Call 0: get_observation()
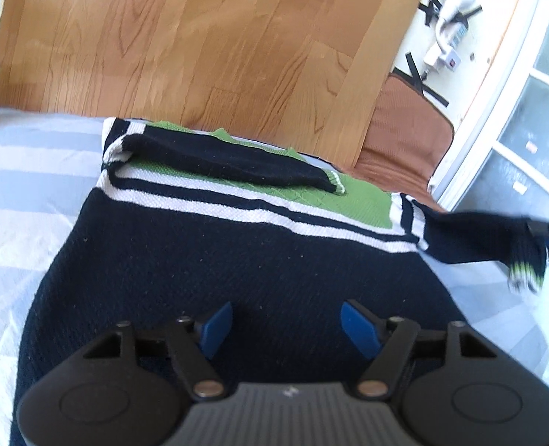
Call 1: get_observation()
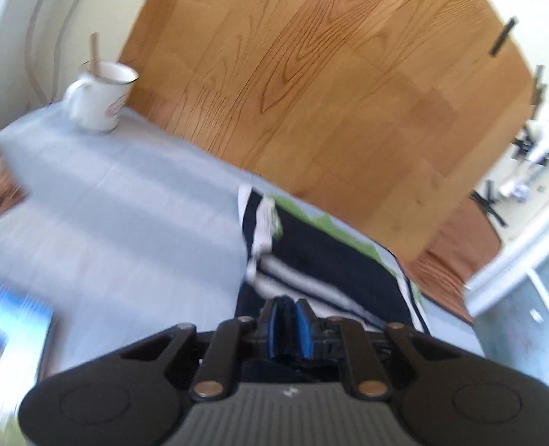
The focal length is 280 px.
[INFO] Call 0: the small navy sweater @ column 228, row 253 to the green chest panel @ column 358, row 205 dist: 0.213 m
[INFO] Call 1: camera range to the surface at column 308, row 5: 0.326 m
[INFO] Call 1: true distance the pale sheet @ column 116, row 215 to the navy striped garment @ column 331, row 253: 0.292 m
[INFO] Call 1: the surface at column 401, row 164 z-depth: 0.506 m
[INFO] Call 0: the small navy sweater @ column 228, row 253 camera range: 0.198 m
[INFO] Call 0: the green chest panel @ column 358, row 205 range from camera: 0.351 m
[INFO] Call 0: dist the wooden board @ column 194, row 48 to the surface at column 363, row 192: 0.349 m
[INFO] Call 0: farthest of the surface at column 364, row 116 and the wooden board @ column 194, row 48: the surface at column 364, row 116
